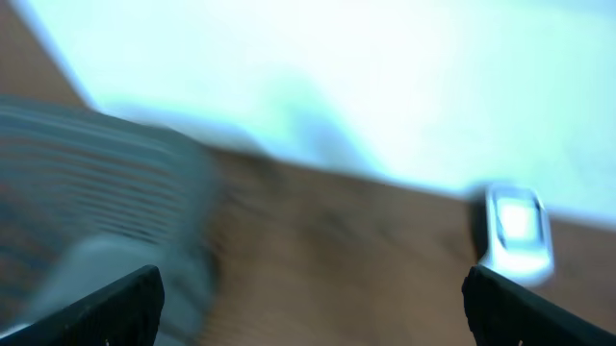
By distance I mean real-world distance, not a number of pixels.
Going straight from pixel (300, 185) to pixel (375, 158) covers 14.8 centimeters.
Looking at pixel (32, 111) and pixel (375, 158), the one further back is pixel (375, 158).
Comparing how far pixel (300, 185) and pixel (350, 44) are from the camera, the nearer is pixel (350, 44).
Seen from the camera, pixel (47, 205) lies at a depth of 40.9 centimeters.
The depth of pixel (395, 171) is 57.6 centimeters.
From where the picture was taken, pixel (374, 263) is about 50.8 centimeters away.
